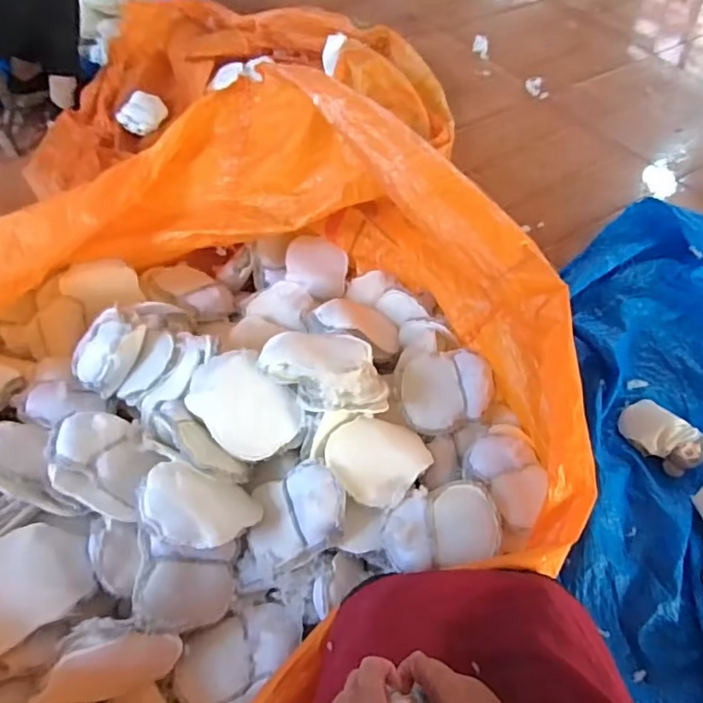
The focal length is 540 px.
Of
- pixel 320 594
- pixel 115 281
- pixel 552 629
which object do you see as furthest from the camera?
pixel 115 281

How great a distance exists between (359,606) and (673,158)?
1.835 meters

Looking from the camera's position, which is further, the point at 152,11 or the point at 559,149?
the point at 152,11

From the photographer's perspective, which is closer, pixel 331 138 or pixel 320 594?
pixel 320 594

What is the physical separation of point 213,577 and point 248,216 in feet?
2.292

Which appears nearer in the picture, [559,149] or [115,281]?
[115,281]

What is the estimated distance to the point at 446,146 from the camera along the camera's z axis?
5.615 ft

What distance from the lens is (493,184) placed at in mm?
1672

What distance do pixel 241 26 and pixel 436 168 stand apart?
155.8 centimetres

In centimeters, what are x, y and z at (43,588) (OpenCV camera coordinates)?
(-39.1, 31.0, 72.7)

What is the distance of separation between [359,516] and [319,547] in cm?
7.5

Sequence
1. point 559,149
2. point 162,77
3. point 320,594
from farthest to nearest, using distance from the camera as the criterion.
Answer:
point 162,77 → point 559,149 → point 320,594

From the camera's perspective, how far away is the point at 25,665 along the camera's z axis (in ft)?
2.321

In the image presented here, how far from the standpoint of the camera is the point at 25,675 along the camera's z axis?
0.704 meters

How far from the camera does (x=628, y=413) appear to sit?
1103mm

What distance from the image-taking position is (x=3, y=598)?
0.719m

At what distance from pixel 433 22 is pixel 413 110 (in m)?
0.658

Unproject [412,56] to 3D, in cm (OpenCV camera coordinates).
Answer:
(22.3, -95.3, 195.0)

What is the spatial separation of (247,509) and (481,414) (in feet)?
1.377

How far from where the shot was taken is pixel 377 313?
1189 millimetres

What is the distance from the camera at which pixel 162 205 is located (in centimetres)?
119.8

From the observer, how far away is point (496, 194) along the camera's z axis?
1643 mm

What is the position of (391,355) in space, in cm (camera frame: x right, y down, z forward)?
(8.8, 1.3, 112.6)
